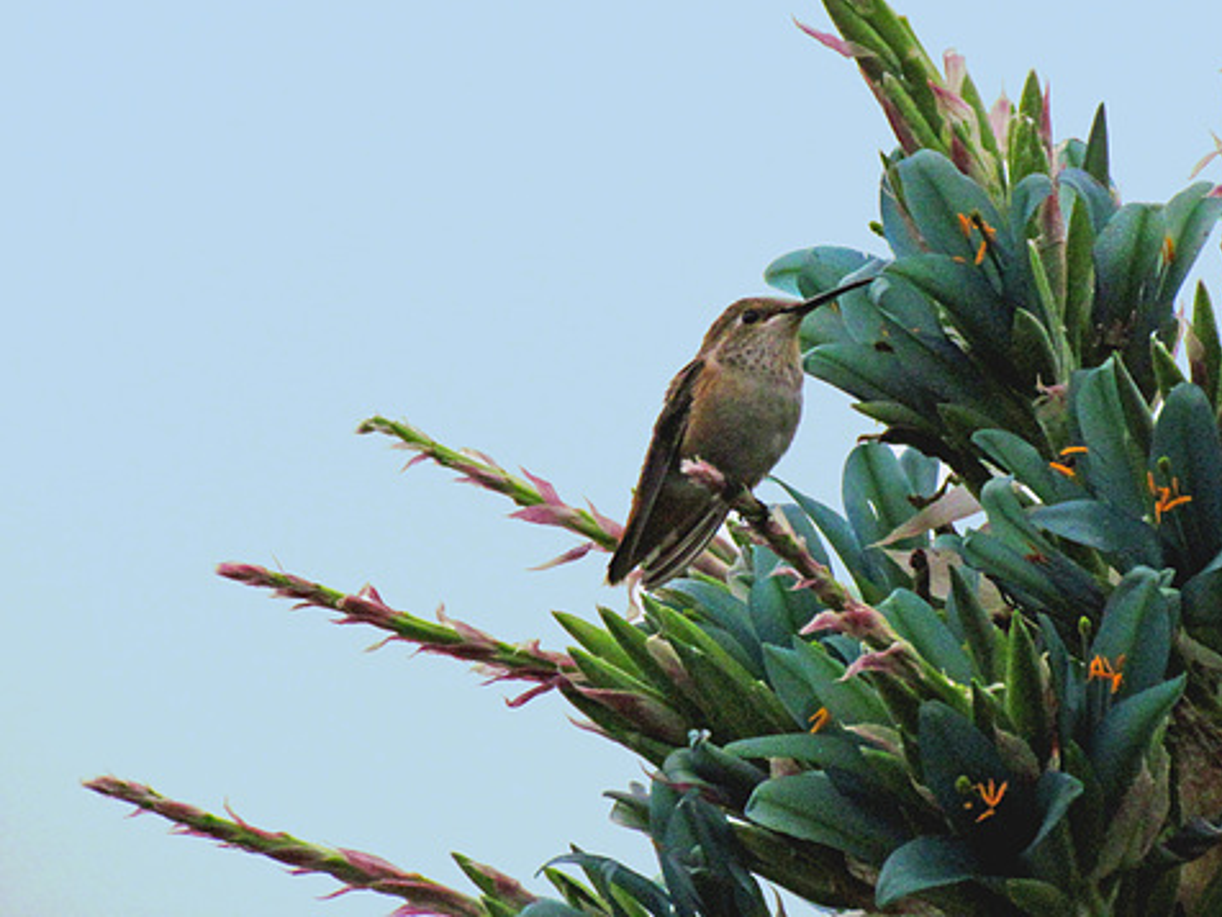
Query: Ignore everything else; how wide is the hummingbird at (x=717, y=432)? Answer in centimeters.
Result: 2.8 centimetres
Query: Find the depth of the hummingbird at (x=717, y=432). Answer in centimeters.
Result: 58.4 centimetres
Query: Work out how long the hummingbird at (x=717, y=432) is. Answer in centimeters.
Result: 8.7 centimetres
